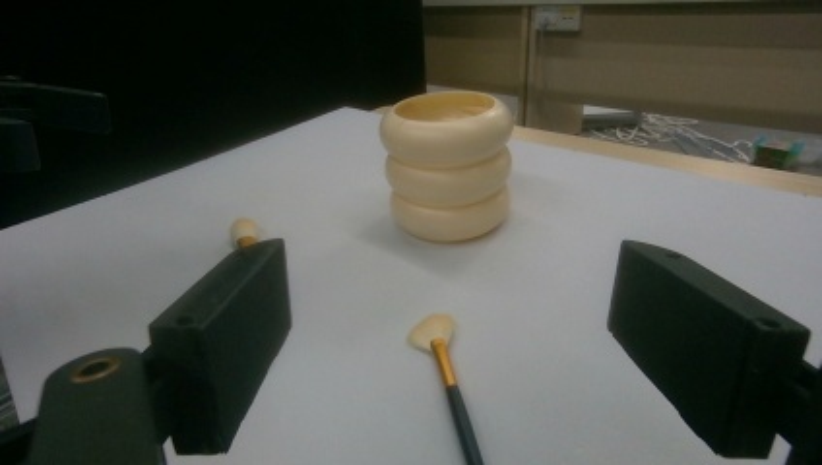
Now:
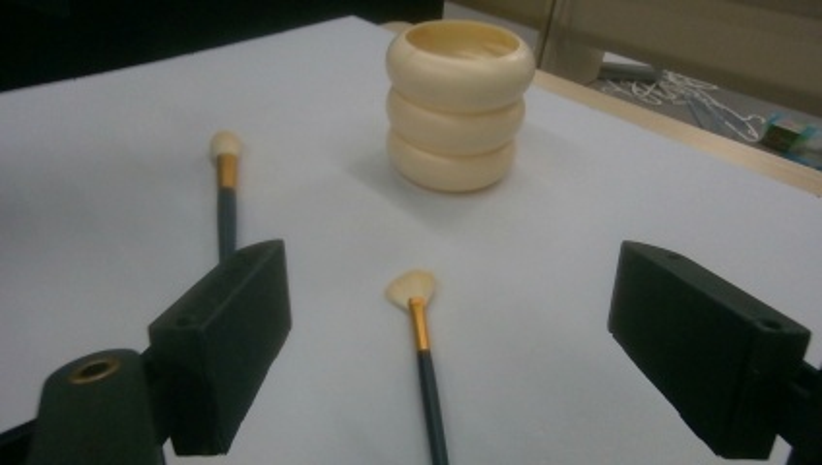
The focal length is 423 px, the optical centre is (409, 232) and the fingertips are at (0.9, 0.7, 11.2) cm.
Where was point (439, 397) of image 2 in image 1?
[473, 429]
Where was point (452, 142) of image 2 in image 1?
[449, 195]
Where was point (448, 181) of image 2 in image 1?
[452, 231]
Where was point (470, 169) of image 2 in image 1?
[470, 218]
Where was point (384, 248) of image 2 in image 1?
[401, 300]
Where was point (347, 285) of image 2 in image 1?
[371, 337]
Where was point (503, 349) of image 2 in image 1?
[528, 377]
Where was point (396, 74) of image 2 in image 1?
[390, 143]
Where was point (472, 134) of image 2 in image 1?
[466, 185]
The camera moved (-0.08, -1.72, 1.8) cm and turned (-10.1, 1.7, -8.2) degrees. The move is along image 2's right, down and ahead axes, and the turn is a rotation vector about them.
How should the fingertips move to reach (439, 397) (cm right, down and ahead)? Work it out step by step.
Same point in image 1: (473, 429)
Lens distortion: small
With the camera's turn undone = (473, 429) rotated by (10.1, -1.7, 8.2) degrees = (435, 350)
Shift in y = 350 - 397 = -47 px
Pixels from centre = 350 - 232 = 118 px
Depth = (focal length · move down - pixels from centre · move ahead) / shift = (423 · (-1.72) - 118 · 1.8) / (-47) = (-727.56 - 212.4) / (-47) = -939.96 / (-47) = 20.0 cm
Right of the camera = (x - centre x) · depth / focal length = (439 - 409) · 20.0 / 423 = 1.4 cm
Down from the camera = (y - centre y) · depth / focal length = (397 - 232) · 20.0 / 423 = 7.8 cm
Offset = (right, down, depth) - fingertips = (1.4, 7.8, 20.0) - (0.9, 0.7, 11.2) = (0.5, 7.1, 8.8) cm
Between the fingers? no
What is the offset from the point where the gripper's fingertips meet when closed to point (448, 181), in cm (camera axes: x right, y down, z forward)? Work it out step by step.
Same point in image 1: (452, 231)
Lens distortion: small
With the camera's turn undone = (452, 231) rotated by (10.1, -1.7, 8.2) degrees = (445, 161)
Shift in y = 161 - 181 = -20 px
Pixels from centre = 161 - 232 = -71 px
Depth = (focal length · move down - pixels from centre · move ahead) / shift = (423 · (-1.72) - (-71) · 1.8) / (-20) = (-727.56 - (-127.8)) / (-20) = -599.76 / (-20) = 30.0 cm
Right of the camera = (x - centre x) · depth / focal length = (448 - 409) · 30.0 / 423 = 2.8 cm
Down from the camera = (y - centre y) · depth / focal length = (181 - 232) · 30.0 / 423 = -3.6 cm
Offset = (right, down, depth) - fingertips = (2.8, -3.6, 30.0) - (0.9, 0.7, 11.2) = (1.9, -4.3, 18.8) cm
Between the fingers? no
